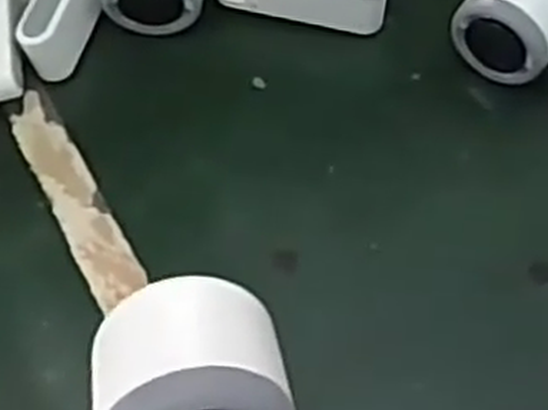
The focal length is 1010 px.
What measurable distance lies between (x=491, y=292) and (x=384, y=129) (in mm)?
113

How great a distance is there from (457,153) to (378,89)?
2.48 inches

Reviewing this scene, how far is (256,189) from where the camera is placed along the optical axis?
1.831 feet

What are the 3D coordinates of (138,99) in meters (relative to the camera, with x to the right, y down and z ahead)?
(-0.079, -0.062, 0.589)

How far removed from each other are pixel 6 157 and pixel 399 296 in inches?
9.09

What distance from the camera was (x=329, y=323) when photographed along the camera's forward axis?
1.692 feet

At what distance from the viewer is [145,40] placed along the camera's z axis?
60.9 cm

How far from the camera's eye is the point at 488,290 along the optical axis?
518mm

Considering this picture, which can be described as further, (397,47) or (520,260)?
(397,47)

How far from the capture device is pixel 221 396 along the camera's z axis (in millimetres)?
293

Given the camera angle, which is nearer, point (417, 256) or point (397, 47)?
point (417, 256)

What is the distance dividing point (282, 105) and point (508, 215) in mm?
144

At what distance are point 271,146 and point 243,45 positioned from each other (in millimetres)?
75

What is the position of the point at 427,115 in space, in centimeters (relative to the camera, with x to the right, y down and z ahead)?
(8.8, -5.2, 57.1)

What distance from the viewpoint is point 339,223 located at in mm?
542

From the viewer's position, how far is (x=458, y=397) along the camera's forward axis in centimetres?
49.0

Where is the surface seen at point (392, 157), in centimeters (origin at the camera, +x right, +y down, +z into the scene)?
(6.7, -2.7, 55.8)

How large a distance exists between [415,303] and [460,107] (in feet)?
0.405

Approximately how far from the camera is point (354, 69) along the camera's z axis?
1.943 feet

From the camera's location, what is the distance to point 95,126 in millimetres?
580
